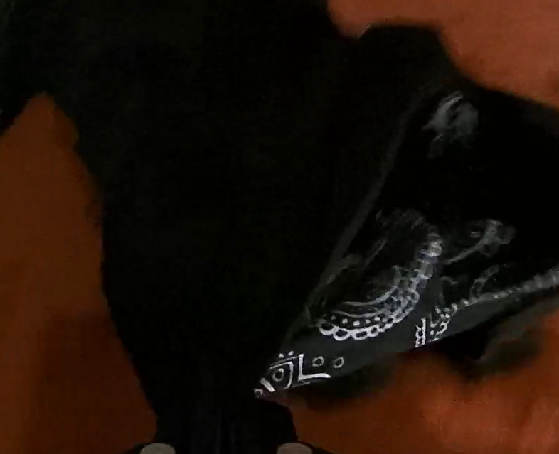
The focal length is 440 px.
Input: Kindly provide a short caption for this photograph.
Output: Black material with white ornamental patterning on an orange-brown surface.
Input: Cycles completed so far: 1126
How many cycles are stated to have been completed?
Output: 1126 cycles
Input: Is it the point at pixel column 545, row 72 or the point at column 398, row 365 that's farther from the camera? Reply in plain English.
Output: From the camera's viewpoint, the farther of the point at pixel column 545, row 72 and the point at column 398, row 365 is the point at pixel column 545, row 72.
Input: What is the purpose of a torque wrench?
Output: A torque wrench is used to tighten a fastener to a specified torque.
Input: what is distance of the point at column 448, row 379 to the camera
Reply in plain English.
Output: The range from the camera to the point at column 448, row 379 is 18.3 cm.
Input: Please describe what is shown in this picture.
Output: A dark, blurry view shows a large black shape, which appears to be fabric, with a white decorative pattern on one part, against an orange-brown surface, and two small pale tips at the bottom edge.
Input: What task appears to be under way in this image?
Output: The gripper appears to be handling a piece of black patterned fabric.
